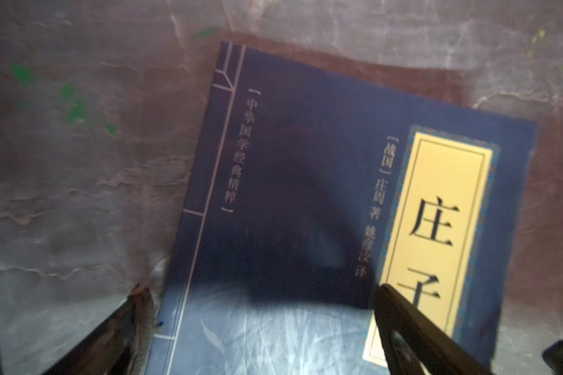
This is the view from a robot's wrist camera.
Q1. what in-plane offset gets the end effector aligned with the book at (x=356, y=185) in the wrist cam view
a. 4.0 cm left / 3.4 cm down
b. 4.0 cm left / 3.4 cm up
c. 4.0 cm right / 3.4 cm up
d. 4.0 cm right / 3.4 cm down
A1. c.

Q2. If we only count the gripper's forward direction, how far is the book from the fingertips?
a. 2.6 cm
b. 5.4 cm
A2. a.

